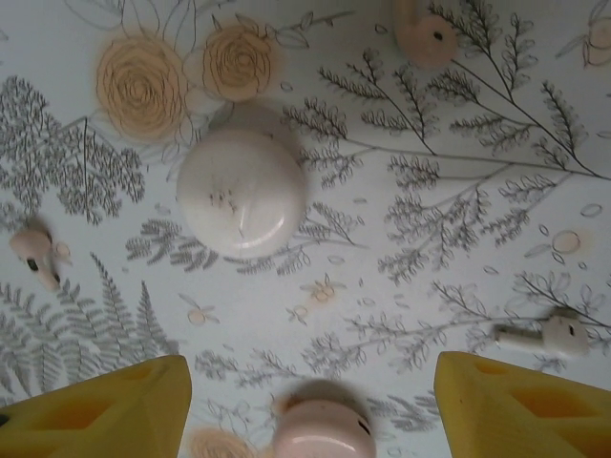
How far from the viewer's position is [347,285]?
16.0cm

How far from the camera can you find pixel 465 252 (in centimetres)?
14.6

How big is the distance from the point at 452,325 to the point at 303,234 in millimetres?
74

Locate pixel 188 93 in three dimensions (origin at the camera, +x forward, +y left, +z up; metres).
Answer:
(0.144, 0.047, 0.053)

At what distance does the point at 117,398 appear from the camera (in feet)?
0.226

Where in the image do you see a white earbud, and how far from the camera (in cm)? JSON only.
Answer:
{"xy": [549, 334], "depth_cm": 14.2}

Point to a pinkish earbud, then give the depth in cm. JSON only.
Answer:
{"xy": [33, 256], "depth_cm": 17.2}

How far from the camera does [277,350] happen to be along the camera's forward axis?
0.178m

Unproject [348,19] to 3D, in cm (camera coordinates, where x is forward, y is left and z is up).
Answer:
(12.6, -1.4, 7.1)

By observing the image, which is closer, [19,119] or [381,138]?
[381,138]

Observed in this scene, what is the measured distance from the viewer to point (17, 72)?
154mm

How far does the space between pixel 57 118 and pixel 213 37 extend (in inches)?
3.12

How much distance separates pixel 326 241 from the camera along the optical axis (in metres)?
0.155

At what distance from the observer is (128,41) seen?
0.142 meters

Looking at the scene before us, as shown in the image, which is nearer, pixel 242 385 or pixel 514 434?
pixel 514 434

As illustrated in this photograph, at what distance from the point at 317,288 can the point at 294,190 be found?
48mm

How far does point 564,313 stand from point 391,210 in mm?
81

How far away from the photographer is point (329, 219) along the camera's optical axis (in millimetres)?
151

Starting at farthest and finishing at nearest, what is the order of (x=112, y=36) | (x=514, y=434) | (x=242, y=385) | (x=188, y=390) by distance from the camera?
(x=242, y=385), (x=112, y=36), (x=188, y=390), (x=514, y=434)
